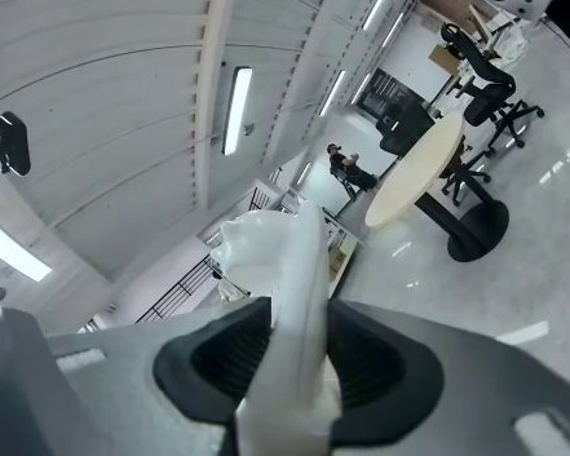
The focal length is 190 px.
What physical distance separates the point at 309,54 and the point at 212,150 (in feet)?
7.115

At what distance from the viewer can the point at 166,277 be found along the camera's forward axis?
22.298 feet

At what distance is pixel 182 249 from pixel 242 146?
596.7 centimetres

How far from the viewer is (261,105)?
2.720 meters

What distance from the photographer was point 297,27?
1882 mm

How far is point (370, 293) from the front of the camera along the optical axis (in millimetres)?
2067

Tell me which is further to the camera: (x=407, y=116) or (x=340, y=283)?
(x=340, y=283)

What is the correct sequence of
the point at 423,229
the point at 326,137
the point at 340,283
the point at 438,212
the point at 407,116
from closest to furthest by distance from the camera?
the point at 438,212, the point at 407,116, the point at 423,229, the point at 340,283, the point at 326,137

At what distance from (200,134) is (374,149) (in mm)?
4575

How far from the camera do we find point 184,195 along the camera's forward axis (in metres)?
2.785

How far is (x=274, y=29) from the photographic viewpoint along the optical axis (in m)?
1.676

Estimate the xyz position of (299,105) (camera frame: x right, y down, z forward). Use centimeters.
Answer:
(26.8, -254.0, 358.5)

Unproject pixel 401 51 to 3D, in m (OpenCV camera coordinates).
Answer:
(3.402, -5.196, 3.842)

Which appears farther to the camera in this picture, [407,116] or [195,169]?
[195,169]

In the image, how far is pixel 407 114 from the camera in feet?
3.911

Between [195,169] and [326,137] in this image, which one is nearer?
[195,169]

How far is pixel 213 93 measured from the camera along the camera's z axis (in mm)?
1640

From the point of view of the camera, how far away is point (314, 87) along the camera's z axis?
140.27 inches

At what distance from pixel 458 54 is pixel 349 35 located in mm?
4308

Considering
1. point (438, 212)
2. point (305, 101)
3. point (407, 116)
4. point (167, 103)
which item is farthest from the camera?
point (305, 101)

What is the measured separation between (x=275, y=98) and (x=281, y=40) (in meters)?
1.004

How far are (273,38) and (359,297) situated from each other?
3.401 meters

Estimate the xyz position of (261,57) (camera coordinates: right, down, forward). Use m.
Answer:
(-0.334, -2.130, 1.938)
